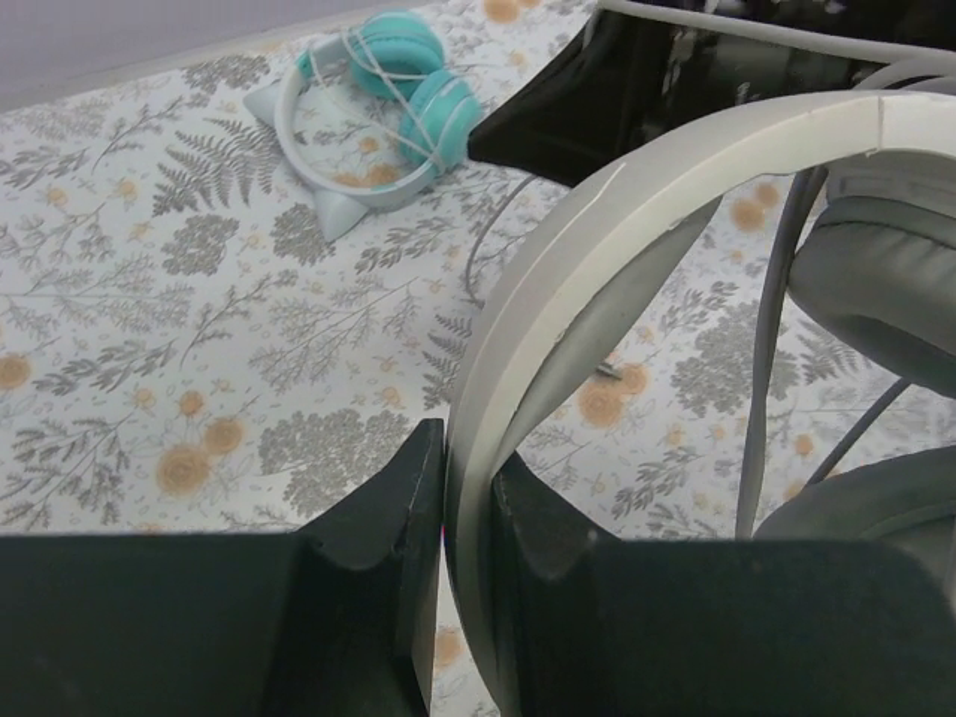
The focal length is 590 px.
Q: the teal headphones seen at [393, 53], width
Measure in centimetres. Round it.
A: Approx. 17 cm.
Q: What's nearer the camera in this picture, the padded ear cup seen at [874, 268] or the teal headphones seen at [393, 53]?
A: The padded ear cup.
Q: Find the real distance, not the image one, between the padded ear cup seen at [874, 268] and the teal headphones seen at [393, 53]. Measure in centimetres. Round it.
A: Approx. 50 cm.
